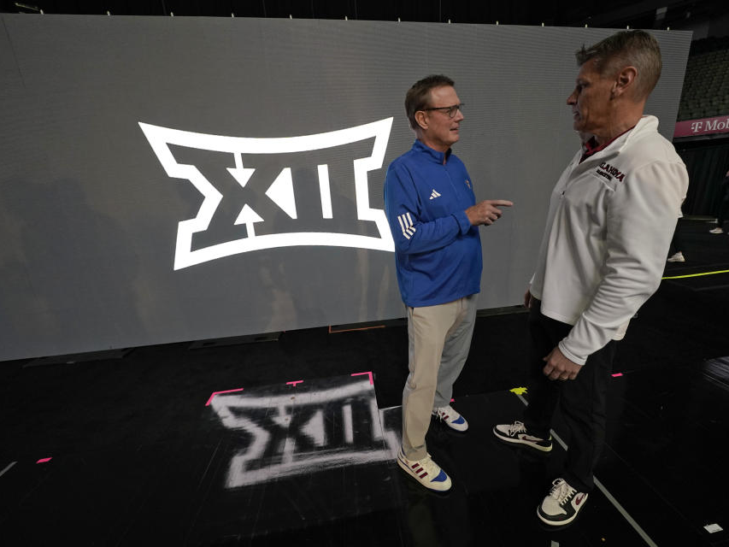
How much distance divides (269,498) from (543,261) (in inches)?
61.6

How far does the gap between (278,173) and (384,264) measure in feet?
4.01

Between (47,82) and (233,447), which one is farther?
(47,82)

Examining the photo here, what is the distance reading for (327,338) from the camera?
2.94 meters

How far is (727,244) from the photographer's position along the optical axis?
5504 mm

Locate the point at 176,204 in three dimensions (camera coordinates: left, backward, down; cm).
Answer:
(155, -269, -57)

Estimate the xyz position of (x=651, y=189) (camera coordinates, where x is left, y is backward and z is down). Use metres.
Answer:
(-0.79, -0.85, -0.23)

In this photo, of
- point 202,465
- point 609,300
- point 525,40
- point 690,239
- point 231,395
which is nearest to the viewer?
point 609,300

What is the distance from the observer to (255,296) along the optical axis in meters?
2.97

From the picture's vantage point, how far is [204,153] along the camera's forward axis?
8.57 ft

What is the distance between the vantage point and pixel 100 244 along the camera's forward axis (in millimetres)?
2711

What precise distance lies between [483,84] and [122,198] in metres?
3.14

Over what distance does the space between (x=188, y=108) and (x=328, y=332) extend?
2.18m

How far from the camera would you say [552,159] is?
295 cm

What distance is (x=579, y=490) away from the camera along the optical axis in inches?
48.3

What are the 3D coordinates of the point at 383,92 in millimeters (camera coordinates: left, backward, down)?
(-160, -2614, -1489)

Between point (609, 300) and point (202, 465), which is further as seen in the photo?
point (202, 465)

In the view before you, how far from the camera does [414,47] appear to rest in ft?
8.37

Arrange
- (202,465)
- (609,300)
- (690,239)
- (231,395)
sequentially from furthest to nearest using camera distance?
1. (690,239)
2. (231,395)
3. (202,465)
4. (609,300)

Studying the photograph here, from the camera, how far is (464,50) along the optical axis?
8.53 feet

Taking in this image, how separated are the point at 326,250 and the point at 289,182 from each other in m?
0.66

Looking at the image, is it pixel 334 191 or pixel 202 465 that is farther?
pixel 334 191

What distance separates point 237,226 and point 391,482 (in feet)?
7.42
